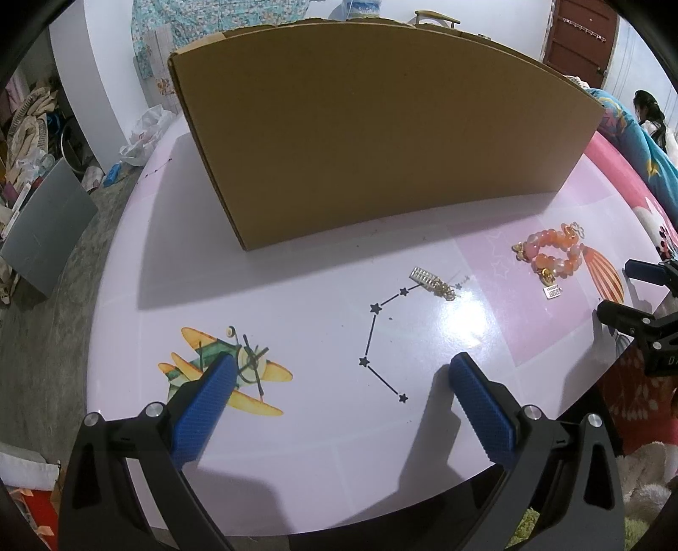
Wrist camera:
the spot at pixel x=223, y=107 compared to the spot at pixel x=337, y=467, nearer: spot at pixel x=223, y=107
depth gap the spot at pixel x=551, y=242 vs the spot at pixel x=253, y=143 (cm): 6.0
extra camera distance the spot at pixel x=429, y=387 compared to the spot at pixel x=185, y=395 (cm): 3.5
